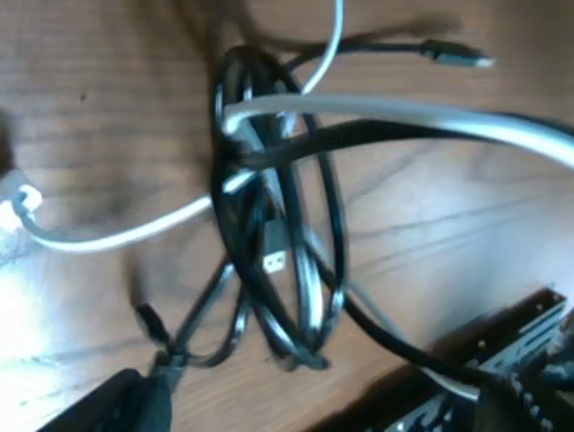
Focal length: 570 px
remaining stroke from the jaw tips to the plug at (11, 187) ... 10 cm.
the plug at (11, 187) lateral displacement relative to the gripper ... Left 10 cm.
